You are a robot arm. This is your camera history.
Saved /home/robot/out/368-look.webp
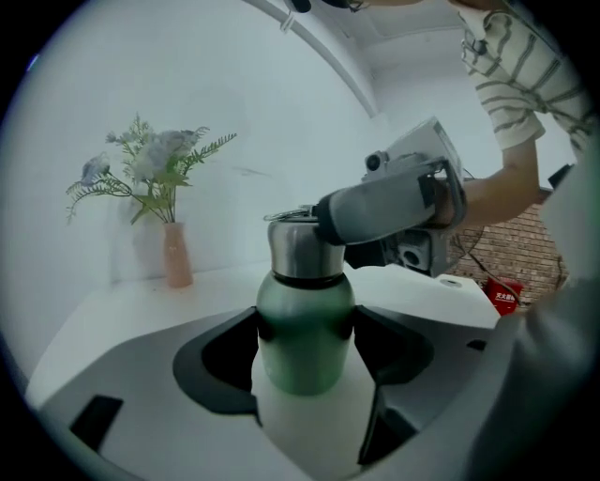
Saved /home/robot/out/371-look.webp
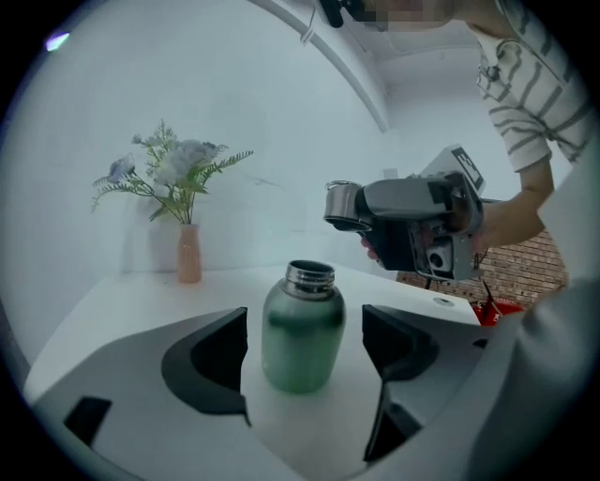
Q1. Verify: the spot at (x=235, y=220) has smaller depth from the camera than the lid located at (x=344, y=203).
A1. No

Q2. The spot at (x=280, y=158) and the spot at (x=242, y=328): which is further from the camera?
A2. The spot at (x=280, y=158)

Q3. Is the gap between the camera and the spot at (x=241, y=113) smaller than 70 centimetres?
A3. Yes

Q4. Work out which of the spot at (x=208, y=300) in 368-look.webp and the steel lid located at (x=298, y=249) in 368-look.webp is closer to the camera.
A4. The steel lid located at (x=298, y=249) in 368-look.webp

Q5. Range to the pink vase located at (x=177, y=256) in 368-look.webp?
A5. 22.6 centimetres

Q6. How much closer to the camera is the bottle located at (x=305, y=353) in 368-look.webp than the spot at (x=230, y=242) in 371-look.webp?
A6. 30.4 centimetres

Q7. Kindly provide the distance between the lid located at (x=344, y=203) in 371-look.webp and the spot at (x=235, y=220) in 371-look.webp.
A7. 36.8 centimetres

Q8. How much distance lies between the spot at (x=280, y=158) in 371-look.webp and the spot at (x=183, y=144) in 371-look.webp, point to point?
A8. 33.5 centimetres

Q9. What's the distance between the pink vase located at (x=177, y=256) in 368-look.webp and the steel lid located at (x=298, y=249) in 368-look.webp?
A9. 28.5 centimetres

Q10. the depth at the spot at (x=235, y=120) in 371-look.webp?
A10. 33.2 centimetres

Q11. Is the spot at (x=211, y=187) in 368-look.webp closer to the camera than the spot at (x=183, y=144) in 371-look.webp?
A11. No

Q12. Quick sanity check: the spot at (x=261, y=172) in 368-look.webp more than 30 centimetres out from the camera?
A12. Yes

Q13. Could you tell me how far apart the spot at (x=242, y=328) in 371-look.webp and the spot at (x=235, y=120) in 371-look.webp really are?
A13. 51.7 centimetres

